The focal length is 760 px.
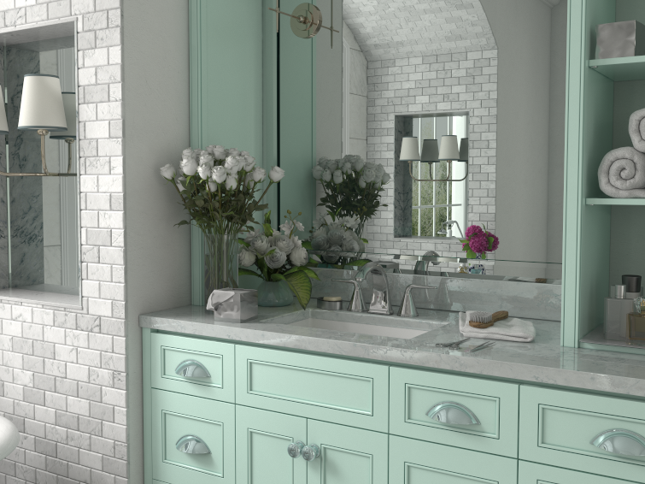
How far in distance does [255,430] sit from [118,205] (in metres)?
0.96

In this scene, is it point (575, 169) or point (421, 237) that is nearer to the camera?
point (575, 169)

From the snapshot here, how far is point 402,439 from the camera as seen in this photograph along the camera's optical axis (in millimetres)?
2313

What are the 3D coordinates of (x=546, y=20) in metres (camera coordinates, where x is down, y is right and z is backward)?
(-0.80, 0.80, -2.71)

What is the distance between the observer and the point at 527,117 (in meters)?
2.77

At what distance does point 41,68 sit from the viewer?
10.7 ft

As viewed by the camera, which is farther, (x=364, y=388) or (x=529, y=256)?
(x=529, y=256)

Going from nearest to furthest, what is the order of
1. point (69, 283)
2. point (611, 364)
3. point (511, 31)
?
point (611, 364), point (511, 31), point (69, 283)

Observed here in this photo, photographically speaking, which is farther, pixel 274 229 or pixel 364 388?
pixel 274 229

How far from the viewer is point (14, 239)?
3411 mm

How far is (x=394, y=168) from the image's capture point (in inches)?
121

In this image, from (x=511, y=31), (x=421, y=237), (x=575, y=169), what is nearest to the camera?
(x=575, y=169)

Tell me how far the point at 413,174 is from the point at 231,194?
0.74 metres

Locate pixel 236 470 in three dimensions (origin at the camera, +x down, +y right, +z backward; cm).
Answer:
(80, -30, -267)

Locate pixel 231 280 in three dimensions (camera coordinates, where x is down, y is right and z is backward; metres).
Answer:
(0.14, -0.34, -2.88)

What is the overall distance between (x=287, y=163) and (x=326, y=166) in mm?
204

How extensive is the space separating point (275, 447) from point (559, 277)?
117cm

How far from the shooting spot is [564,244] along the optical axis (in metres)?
2.30

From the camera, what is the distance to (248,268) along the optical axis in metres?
3.34

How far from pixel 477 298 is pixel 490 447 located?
0.83 m

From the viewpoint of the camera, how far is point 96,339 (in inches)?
114

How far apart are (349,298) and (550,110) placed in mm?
1110

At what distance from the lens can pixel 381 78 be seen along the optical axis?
3.07 metres
